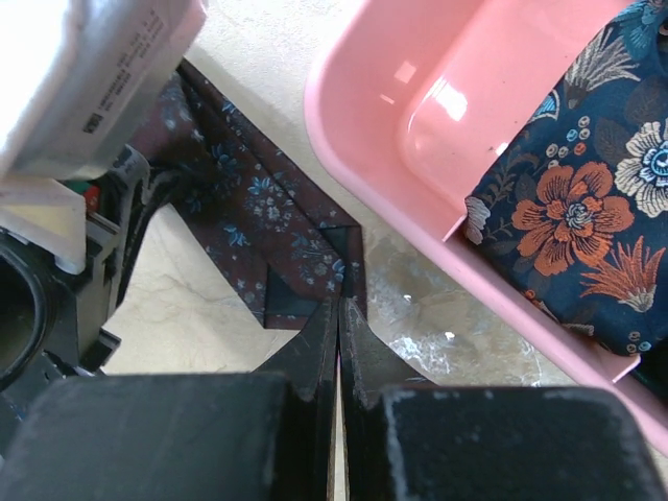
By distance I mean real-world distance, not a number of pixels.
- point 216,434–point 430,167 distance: 17.9 cm
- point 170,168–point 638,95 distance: 17.4 cm
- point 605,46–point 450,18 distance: 8.0 cm
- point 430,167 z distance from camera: 19.3 cm
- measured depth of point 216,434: 3.1 cm
